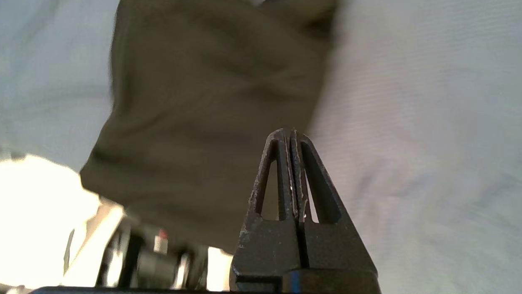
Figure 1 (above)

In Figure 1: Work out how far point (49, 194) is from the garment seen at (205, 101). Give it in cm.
33.7 centimeters
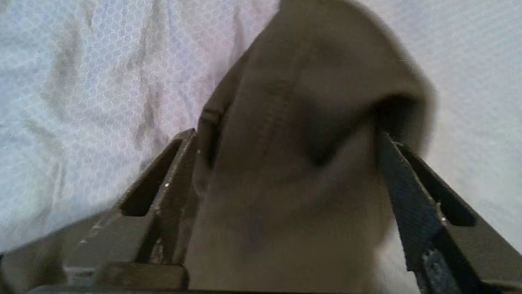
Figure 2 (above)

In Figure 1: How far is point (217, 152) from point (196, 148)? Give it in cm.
3.1 centimeters
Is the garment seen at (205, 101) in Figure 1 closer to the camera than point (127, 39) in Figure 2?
No
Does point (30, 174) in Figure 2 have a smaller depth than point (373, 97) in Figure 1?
Yes
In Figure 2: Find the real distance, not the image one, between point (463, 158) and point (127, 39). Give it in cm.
31.2 centimeters
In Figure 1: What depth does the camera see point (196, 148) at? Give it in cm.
37.7 centimeters
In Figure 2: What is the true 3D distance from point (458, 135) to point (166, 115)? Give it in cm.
25.9 centimeters
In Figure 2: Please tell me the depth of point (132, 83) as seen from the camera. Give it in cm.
23.7 centimeters
